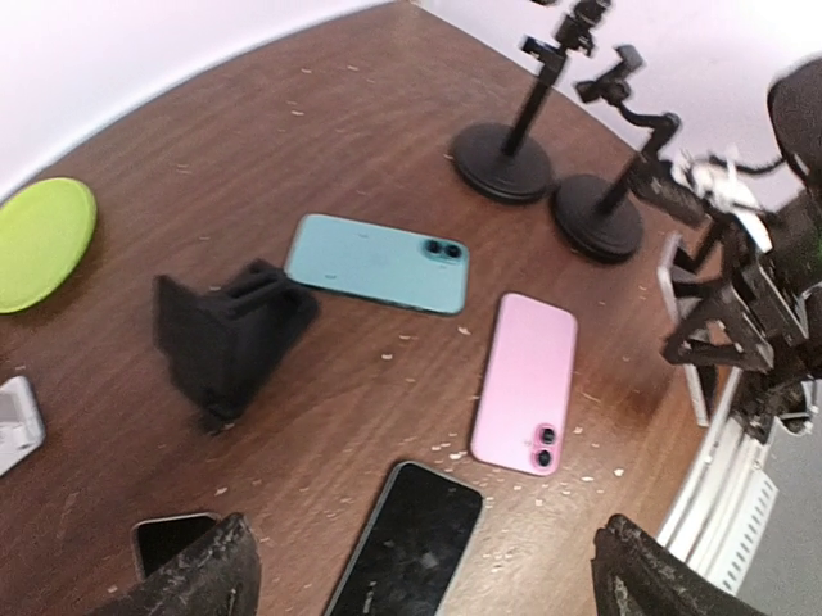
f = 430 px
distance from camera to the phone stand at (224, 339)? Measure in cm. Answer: 22.3 centimeters.
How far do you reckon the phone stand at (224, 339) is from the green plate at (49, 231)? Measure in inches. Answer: 11.2 inches.
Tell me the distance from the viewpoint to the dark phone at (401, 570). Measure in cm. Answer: 26.1 centimeters.
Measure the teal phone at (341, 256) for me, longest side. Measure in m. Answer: 0.150 meters.
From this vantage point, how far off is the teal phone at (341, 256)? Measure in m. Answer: 0.351 meters.
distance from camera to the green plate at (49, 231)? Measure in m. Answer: 0.307 meters.
